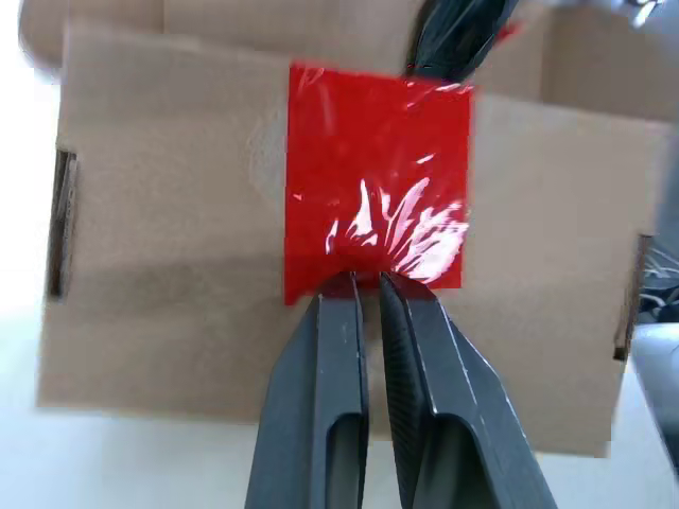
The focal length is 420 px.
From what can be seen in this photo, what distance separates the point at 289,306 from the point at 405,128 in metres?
0.053

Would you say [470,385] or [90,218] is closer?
[470,385]

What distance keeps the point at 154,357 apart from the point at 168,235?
2.9 centimetres

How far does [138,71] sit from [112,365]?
2.71 inches

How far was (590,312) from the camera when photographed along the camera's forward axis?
0.368ft

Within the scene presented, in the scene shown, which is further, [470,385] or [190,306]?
[190,306]

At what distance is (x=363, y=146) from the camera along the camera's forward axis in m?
0.104

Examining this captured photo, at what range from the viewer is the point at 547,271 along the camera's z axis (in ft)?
0.361

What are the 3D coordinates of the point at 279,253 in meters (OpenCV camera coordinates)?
(-0.014, -0.001, 0.103)

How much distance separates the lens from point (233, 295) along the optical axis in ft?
0.333

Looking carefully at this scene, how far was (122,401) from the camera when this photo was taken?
0.099 meters

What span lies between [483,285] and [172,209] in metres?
0.079

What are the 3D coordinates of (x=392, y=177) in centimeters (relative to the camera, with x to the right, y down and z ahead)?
(1.4, -2.0, 10.5)

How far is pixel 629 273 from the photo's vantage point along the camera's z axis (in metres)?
0.113

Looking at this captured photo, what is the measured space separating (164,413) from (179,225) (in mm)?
45

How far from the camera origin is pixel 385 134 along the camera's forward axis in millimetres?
105

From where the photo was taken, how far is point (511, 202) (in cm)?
10.9

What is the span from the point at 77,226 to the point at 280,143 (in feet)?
0.168

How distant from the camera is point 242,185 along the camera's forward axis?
3.99 inches

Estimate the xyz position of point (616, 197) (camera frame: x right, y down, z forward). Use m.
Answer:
(0.076, -0.016, 0.112)
